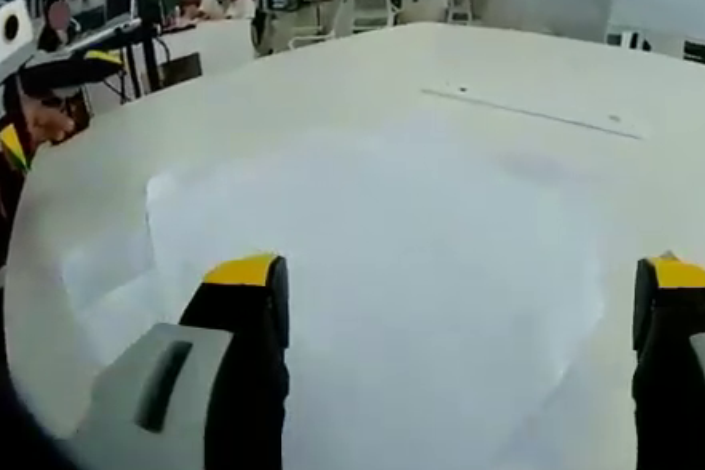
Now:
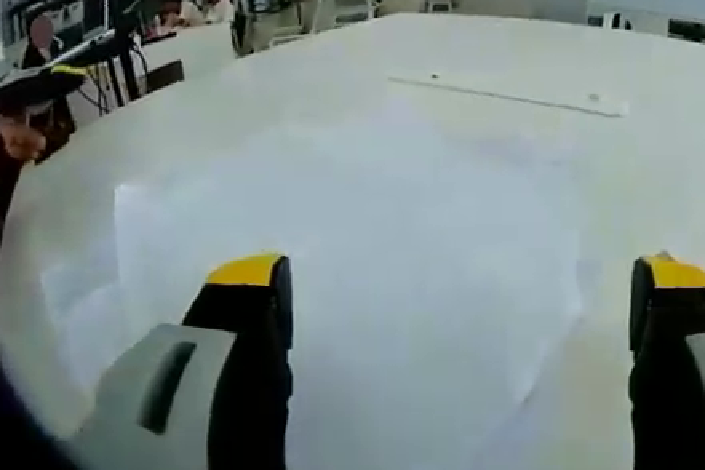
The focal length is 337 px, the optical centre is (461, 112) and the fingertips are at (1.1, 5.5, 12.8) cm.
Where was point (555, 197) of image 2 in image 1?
[578, 210]
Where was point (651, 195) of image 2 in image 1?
[665, 212]
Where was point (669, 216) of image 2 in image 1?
[681, 231]
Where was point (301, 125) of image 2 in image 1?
[320, 129]
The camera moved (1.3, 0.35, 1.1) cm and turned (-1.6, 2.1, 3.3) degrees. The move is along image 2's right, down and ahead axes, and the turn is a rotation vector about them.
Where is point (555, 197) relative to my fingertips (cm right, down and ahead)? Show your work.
Same point in image 1: (578, 210)
Lens distortion: too large to triangulate
Estimated depth: about 20.4 cm
Right of the camera: about 6.0 cm
Down from the camera: about 5.4 cm
From the fingertips = (right, down, depth) - fingertips = (6.0, 5.4, 20.4) - (1.1, 5.5, 12.8) = (4.9, -0.1, 7.6) cm
Between the fingers? no
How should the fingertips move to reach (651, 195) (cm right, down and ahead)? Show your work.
Same point in image 1: (665, 212)
Lens distortion: too large to triangulate
Estimated depth: about 19.7 cm
Right of the camera: about 12.9 cm
Down from the camera: about 5.7 cm
From the fingertips = (right, down, depth) - fingertips = (12.9, 5.7, 19.7) - (1.1, 5.5, 12.8) = (11.8, 0.2, 6.9) cm
Between the fingers? no
